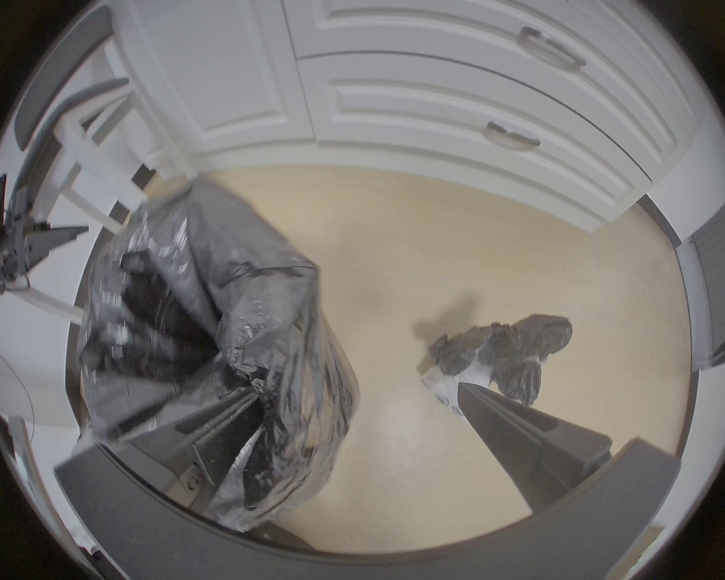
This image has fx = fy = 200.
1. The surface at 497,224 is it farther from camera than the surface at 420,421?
Yes.
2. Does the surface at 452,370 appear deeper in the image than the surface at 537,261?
No.
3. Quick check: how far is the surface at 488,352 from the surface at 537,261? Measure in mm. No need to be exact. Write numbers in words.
Three hundred twelve millimetres.
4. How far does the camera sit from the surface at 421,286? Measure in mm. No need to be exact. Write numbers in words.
Three hundred thirty-seven millimetres.
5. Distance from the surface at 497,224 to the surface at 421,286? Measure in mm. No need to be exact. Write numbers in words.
Two hundred forty-six millimetres.
